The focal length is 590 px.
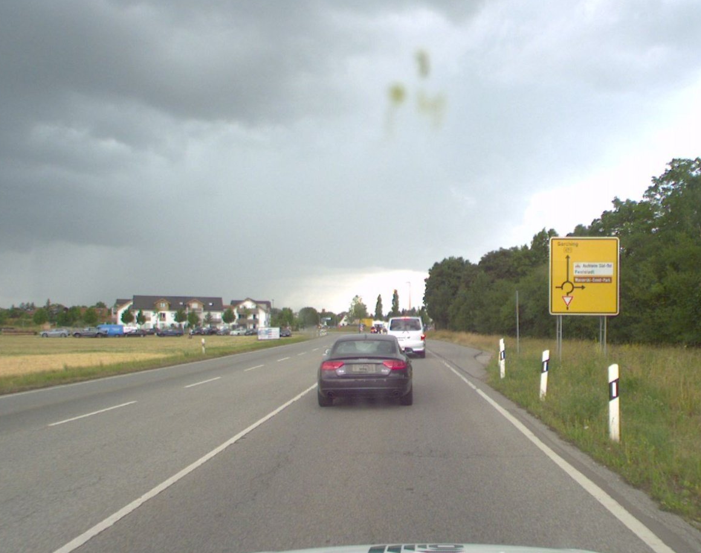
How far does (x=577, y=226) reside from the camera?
67816 mm

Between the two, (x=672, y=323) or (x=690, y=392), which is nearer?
(x=690, y=392)

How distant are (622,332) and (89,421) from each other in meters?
28.3

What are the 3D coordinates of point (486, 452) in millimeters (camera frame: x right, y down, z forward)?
(1678, 2119, 6840)

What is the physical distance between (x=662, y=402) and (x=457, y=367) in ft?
35.3

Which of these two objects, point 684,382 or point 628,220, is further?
point 628,220

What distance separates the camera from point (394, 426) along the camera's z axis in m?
8.79

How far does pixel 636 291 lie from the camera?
2991 cm

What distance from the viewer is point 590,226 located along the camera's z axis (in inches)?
2273

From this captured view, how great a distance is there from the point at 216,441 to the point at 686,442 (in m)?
6.29

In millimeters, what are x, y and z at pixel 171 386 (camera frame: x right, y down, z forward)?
(-4793, 3010, 16409)

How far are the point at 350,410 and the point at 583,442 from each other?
455 centimetres

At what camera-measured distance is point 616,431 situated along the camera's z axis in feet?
24.3

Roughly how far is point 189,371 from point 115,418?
11891 mm

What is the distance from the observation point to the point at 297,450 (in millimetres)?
7313

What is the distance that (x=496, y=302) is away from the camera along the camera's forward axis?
186ft

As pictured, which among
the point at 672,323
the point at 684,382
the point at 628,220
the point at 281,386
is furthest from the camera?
the point at 628,220

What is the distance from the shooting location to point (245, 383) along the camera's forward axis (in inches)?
640

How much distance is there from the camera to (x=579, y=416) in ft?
28.4

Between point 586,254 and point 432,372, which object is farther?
point 586,254

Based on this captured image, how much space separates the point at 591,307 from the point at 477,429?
49.2 ft

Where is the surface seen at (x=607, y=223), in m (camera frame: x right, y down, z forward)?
(25.03, -4.99, 55.05)

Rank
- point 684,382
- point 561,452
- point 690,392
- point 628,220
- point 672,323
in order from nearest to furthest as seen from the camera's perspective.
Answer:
1. point 561,452
2. point 690,392
3. point 684,382
4. point 672,323
5. point 628,220
